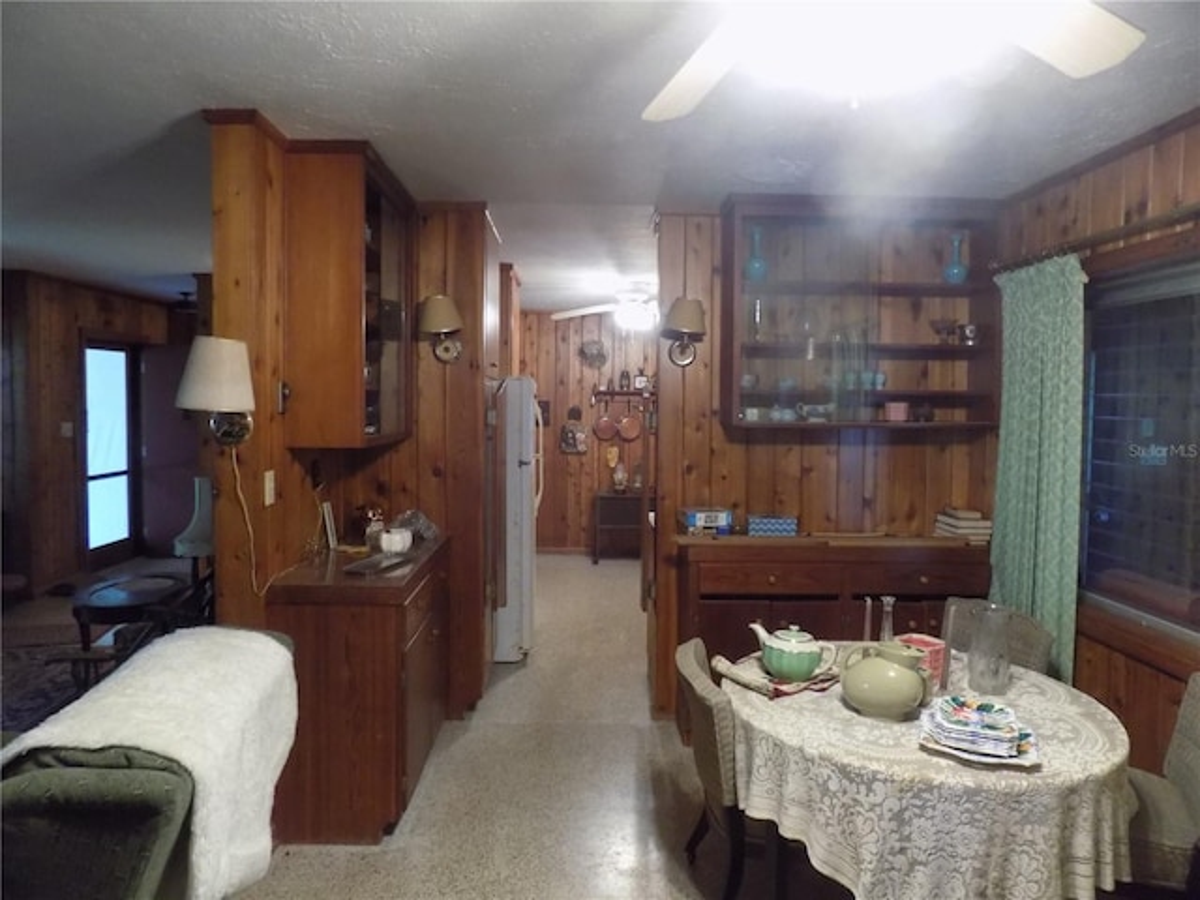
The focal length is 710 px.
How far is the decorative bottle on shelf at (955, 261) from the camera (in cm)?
327.1
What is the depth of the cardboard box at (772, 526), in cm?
333.7
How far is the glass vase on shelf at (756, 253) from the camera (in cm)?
324.4
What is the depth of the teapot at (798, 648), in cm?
201.0
